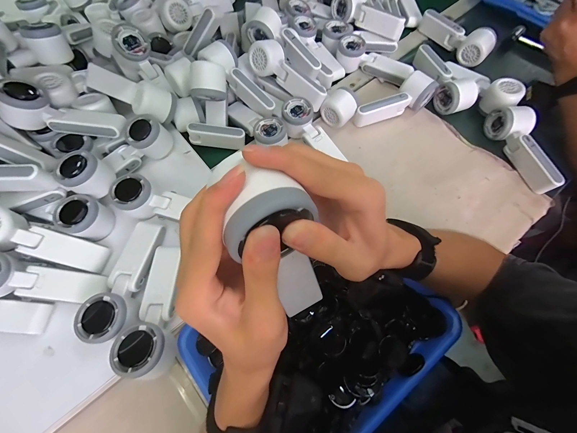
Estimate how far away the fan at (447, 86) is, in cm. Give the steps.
Edge pixels: (414, 58), (474, 104)
True size ~ 15.5 cm
Apparent size = sqrt((474 - 414)**2 + (104 - 58)**2) = 76 px
Focal length ~ 260 px
Distance from the camera = focal length * true size / apparent size = 260 * 15.5 / 76 = 53.0 cm
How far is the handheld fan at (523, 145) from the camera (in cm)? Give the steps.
Edge pixels: (502, 107), (541, 194)
True size ~ 17.2 cm
Apparent size = sqrt((541 - 502)**2 + (194 - 107)**2) = 95 px
Distance from the camera = focal length * true size / apparent size = 260 * 17.2 / 95 = 47.1 cm
